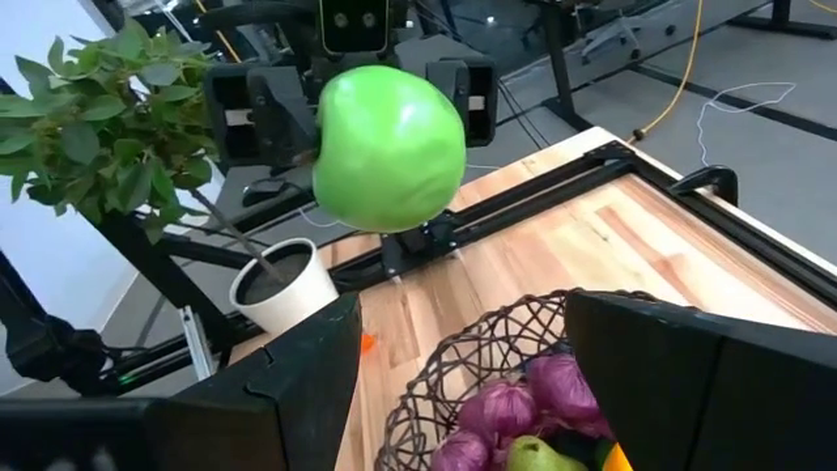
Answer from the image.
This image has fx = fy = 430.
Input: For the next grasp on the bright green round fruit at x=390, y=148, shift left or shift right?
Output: Should be left.
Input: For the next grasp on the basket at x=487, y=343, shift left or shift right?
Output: Should be right.
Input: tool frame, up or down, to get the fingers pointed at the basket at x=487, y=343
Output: The gripper should go down.
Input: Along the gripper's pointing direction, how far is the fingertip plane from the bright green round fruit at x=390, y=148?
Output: 80mm from the fingertips.
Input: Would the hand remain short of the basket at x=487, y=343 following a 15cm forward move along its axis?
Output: yes
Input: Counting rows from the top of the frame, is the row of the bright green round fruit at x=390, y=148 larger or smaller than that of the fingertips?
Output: The row number is smaller for the bright green round fruit at x=390, y=148.
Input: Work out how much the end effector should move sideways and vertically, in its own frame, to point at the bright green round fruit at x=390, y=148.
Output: It's 25mm to the left and 28mm up.
